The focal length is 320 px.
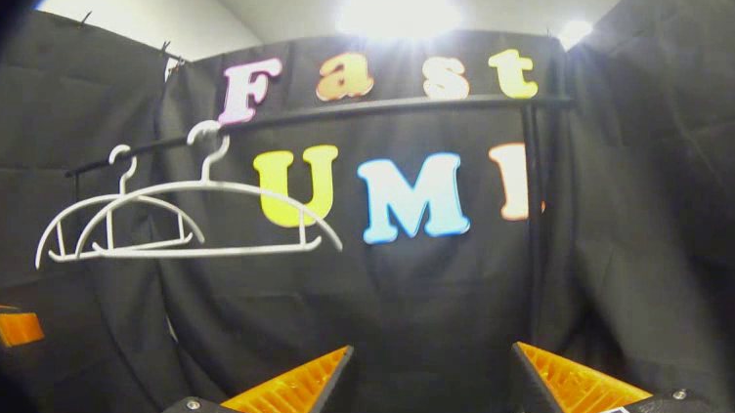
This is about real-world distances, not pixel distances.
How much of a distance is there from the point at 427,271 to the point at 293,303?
50.9cm

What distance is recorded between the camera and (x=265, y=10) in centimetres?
288.8

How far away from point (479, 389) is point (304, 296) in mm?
829

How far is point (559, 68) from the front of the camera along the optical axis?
42.31 inches

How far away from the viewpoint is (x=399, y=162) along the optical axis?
1.107 metres

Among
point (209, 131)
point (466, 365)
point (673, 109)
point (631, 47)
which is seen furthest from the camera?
point (466, 365)

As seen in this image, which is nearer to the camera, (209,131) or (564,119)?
(209,131)

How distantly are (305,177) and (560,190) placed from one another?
96.6cm

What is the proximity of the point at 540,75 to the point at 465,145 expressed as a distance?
1.770 feet

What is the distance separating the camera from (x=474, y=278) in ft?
3.386

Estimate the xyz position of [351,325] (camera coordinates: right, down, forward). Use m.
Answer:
(-0.073, 0.483, 1.059)

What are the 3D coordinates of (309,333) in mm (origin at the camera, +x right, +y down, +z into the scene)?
(-236, 530, 1077)

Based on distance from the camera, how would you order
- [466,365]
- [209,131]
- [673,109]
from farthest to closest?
[466,365], [673,109], [209,131]

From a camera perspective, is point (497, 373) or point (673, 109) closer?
point (673, 109)

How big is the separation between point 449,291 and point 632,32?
4.075 feet

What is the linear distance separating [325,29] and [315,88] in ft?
10.082

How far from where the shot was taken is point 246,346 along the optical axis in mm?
1099

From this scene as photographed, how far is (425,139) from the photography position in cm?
110.1

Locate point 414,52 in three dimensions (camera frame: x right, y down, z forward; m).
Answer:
(0.168, -0.733, 1.158)

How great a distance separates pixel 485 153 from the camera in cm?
106.3

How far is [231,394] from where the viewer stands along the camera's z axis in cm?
110.5

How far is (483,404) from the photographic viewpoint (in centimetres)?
104.2
